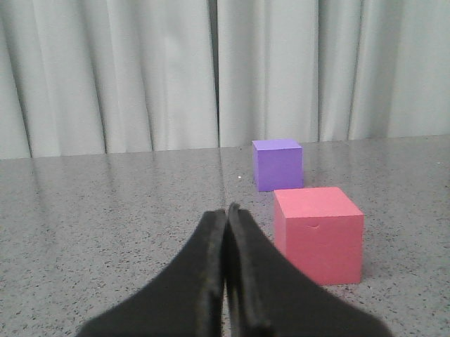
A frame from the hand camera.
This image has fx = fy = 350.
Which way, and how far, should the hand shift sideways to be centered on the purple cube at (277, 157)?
75 millimetres right to line up with the purple cube at (277, 157).
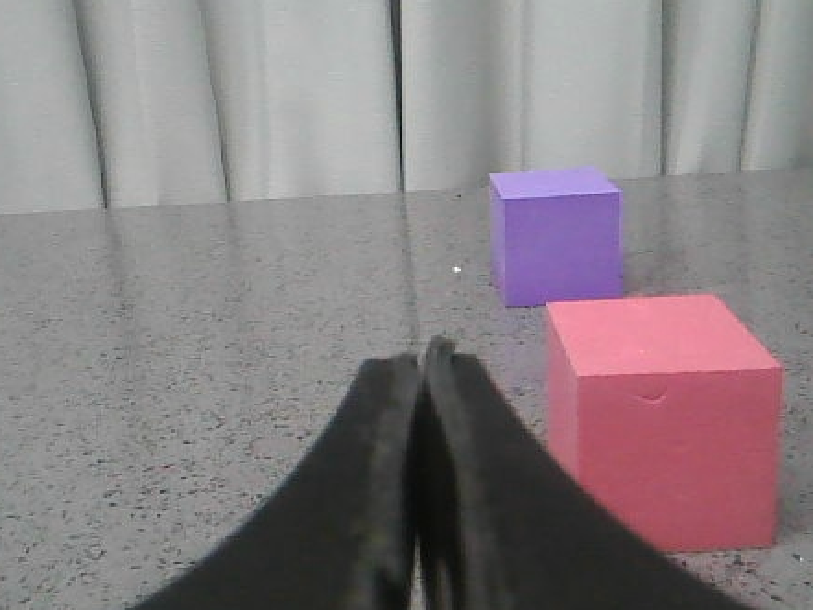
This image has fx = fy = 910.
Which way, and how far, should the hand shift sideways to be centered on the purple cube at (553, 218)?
75 millimetres right to line up with the purple cube at (553, 218).
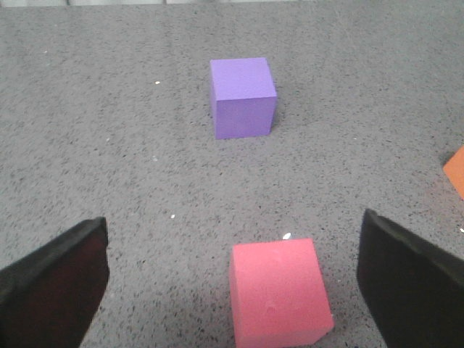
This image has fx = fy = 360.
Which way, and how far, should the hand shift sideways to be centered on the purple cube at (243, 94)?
15 millimetres right to line up with the purple cube at (243, 94).
